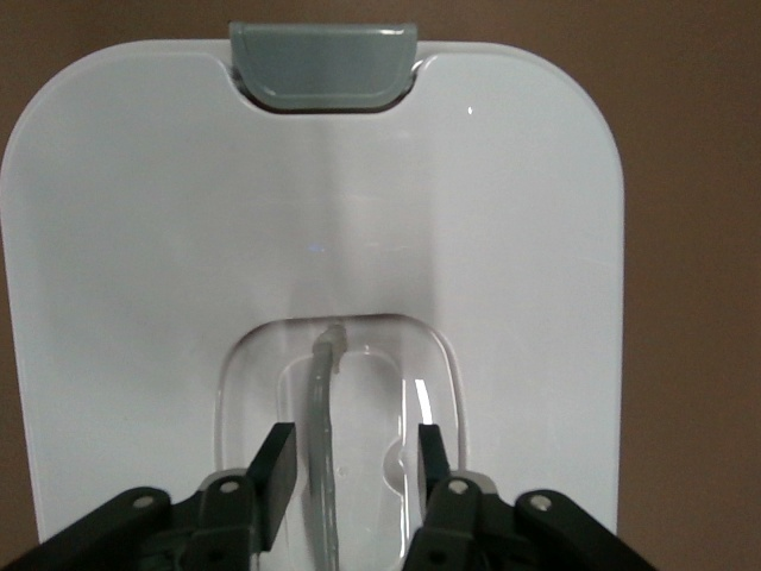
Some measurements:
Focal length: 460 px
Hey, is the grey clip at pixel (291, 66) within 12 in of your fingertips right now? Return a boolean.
True

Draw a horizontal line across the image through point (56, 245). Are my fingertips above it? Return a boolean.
False

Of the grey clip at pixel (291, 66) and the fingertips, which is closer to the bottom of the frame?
The fingertips

